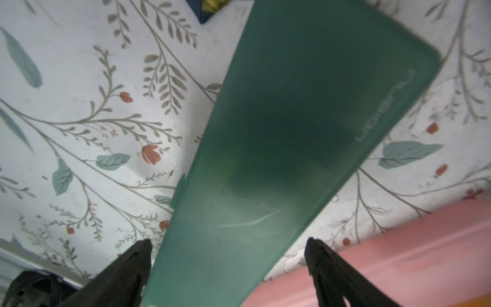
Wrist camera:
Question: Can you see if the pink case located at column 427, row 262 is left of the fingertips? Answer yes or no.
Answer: no

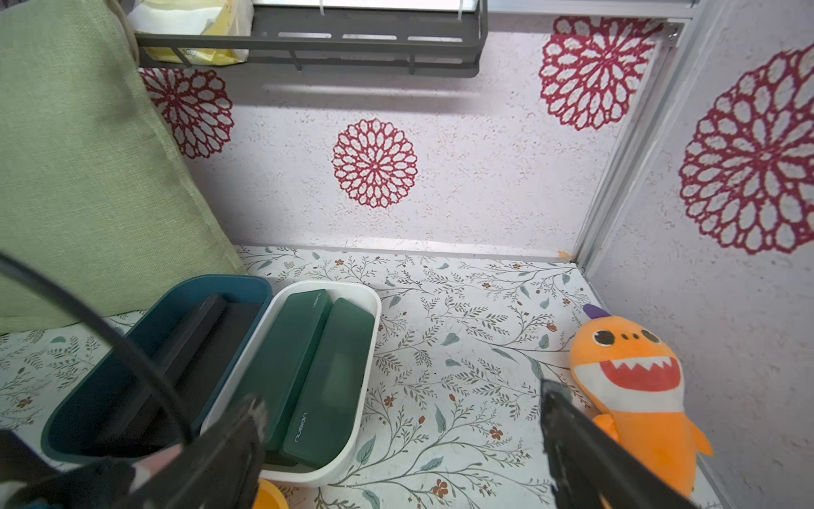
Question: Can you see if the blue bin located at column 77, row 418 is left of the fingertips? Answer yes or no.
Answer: yes

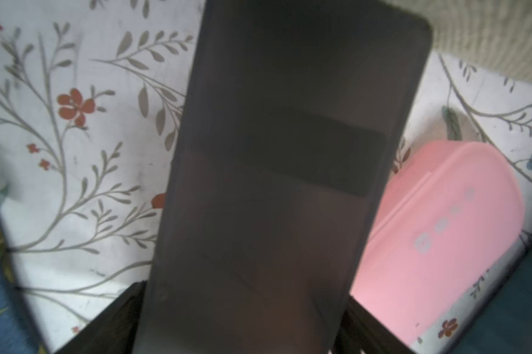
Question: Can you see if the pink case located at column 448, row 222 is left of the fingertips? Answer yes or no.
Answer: no

